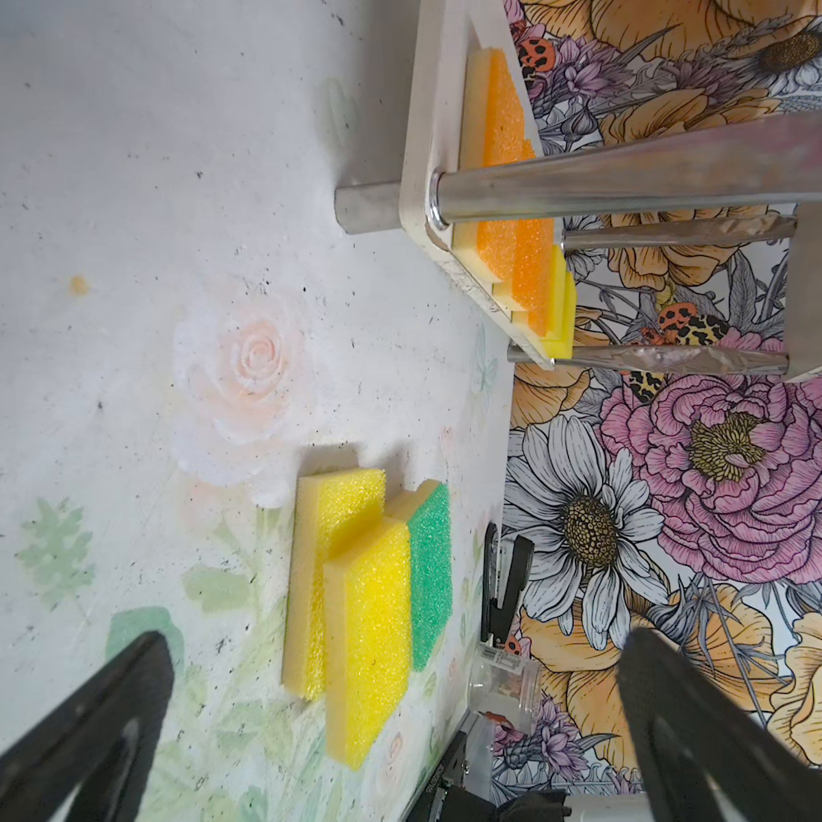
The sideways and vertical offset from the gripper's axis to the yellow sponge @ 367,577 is 1.9 centimetres to the left and 10.9 centimetres down.
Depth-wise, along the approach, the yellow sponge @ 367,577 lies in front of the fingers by 12.3 centimetres.
